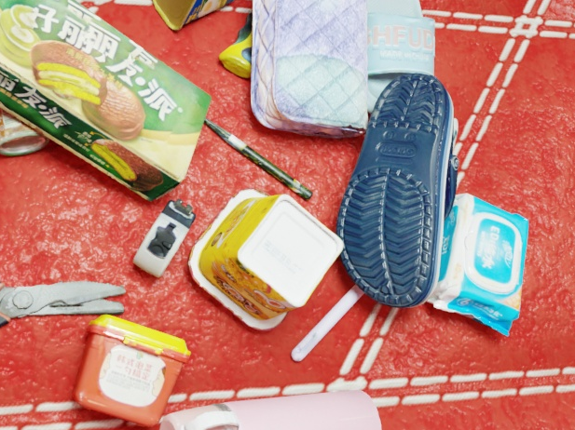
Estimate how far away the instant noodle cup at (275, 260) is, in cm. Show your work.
Opposite edges: (305, 209), (224, 306)
Real span parallel to the image plane ~ 11.9 cm
Span in pixels = sqrt((305 - 224)**2 + (306 - 209)**2) = 126 px
Focal length ~ 860 px
Depth = focal length * real span / span in pixels = 860 * 11.9 / 126 = 81.2 cm
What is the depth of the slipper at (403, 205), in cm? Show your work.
Opposite edges: (424, 74), (377, 301)
Real span parallel to the image plane ~ 24.4 cm
Span in pixels = sqrt((424 - 377)**2 + (301 - 74)**2) = 232 px
Depth = focal length * real span / span in pixels = 860 * 24.4 / 232 = 90.4 cm
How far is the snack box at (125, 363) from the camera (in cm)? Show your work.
Opposite edges: (88, 326), (188, 360)
Real span parallel to the image plane ~ 9.3 cm
Span in pixels = sqrt((188 - 88)**2 + (360 - 326)**2) = 106 px
Depth = focal length * real span / span in pixels = 860 * 9.3 / 106 = 75.5 cm
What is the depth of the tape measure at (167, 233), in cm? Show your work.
Opposite edges: (184, 204), (145, 271)
Real span parallel to the image plane ~ 7.5 cm
Span in pixels = sqrt((184 - 145)**2 + (271 - 204)**2) = 78 px
Depth = focal length * real span / span in pixels = 860 * 7.5 / 78 = 82.7 cm
